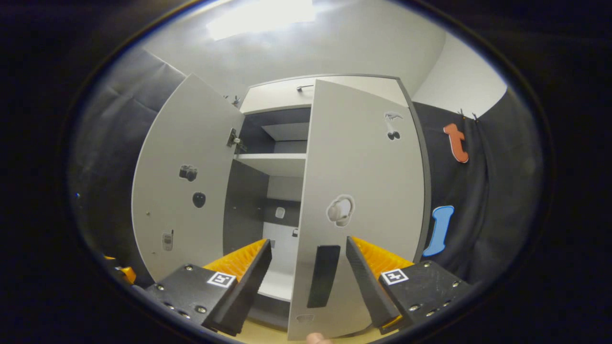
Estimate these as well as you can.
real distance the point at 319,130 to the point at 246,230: 18.1 inches
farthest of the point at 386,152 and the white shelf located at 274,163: The white shelf located at 274,163
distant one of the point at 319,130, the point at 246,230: The point at 246,230
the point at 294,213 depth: 23.9 inches
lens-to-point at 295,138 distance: 24.8 inches
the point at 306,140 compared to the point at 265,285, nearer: The point at 265,285
